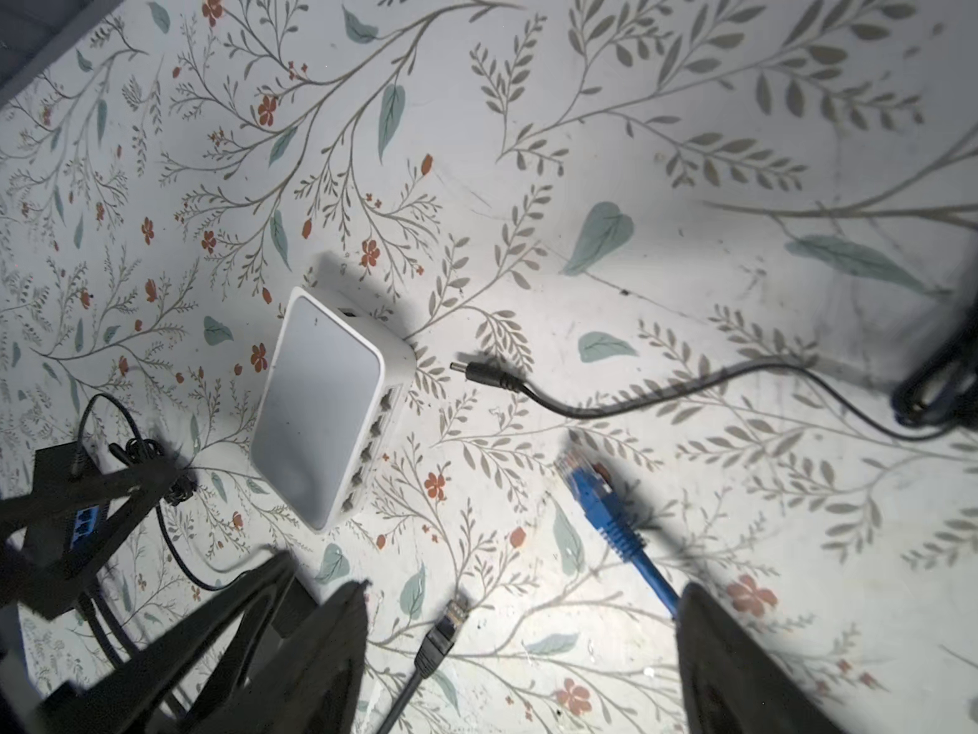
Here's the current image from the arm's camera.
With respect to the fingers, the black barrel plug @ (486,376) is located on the left.
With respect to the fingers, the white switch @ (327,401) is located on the left.
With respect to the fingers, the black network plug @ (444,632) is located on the left.
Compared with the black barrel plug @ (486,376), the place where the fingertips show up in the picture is lower.
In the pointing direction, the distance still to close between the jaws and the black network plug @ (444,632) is 2.6 inches.
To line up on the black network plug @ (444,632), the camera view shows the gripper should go down.
